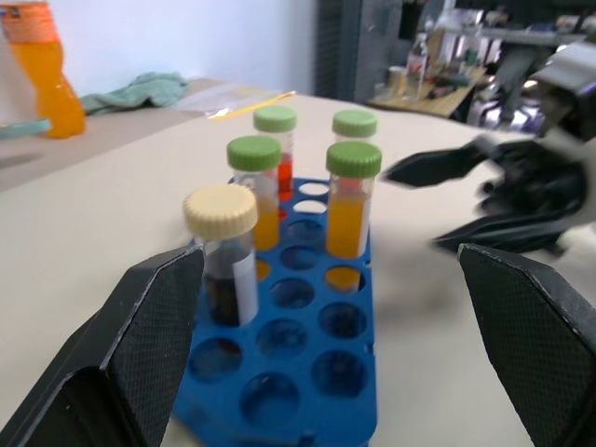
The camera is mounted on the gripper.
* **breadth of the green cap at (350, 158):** 32 mm
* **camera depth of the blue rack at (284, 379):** 178 mm
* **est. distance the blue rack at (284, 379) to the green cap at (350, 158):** 125 mm
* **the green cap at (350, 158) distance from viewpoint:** 215 mm
